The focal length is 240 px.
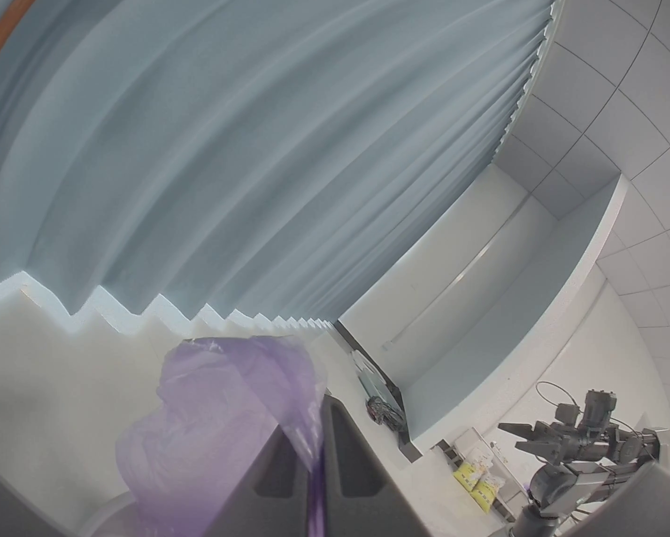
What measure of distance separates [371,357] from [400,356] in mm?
302

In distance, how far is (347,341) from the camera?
2484 mm

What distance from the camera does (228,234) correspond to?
603 mm

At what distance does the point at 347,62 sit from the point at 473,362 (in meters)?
1.946

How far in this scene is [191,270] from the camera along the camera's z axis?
0.608 meters

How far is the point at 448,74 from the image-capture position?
678 millimetres

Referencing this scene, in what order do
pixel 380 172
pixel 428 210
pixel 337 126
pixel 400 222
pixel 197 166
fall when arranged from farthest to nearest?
pixel 428 210, pixel 400 222, pixel 380 172, pixel 337 126, pixel 197 166

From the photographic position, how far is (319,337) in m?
1.785

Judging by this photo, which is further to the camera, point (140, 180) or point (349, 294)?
point (349, 294)

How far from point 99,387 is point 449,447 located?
117.40 inches

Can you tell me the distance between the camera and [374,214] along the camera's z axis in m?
1.172

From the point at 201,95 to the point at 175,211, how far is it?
242mm

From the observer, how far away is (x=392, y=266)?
2.529m

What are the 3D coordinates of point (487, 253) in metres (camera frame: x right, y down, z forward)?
(1.625, -0.168, 2.386)

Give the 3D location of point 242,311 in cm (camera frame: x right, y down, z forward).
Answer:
(-38.9, 18.1, 96.6)

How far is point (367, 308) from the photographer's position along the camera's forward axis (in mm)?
2521

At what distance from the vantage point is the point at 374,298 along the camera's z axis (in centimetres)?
252.2

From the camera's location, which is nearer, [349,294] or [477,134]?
[477,134]

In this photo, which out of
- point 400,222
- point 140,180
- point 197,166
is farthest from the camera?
point 400,222

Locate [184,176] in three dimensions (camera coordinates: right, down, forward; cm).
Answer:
(-29.0, -18.4, 40.4)

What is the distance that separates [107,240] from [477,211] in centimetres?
295.2

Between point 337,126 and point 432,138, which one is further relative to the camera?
point 432,138

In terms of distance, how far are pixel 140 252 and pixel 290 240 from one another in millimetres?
469
